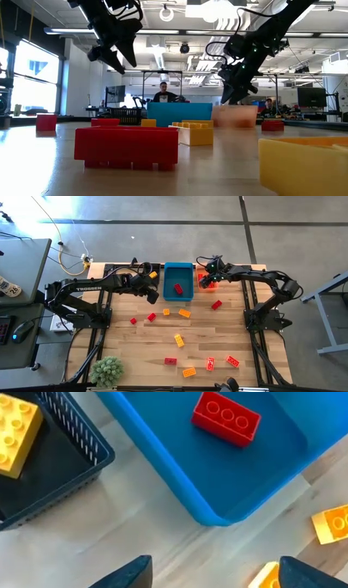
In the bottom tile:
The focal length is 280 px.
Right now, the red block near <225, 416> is 21.8 cm from the gripper tips.
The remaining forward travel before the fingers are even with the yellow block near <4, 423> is 14.9 cm.
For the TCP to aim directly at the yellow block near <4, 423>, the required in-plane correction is 17.2 cm to the left and 5.4 cm up.
